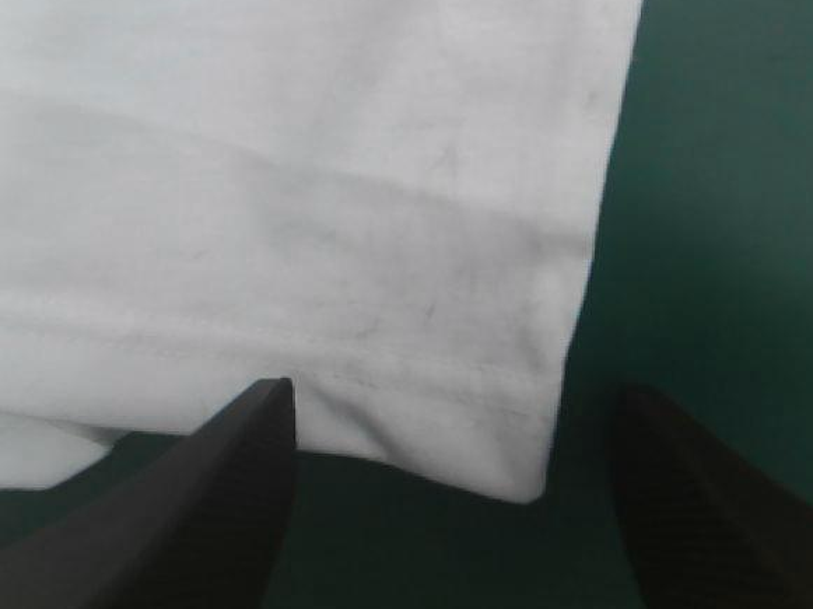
the cloth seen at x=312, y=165 offset left or right of the fingertips: left: 2.5 centimeters
the cloth forward separation from the jaw tips along the approach axis: 1.8 centimeters
gripper-frame up/down to the cloth: up: 4.3 centimeters
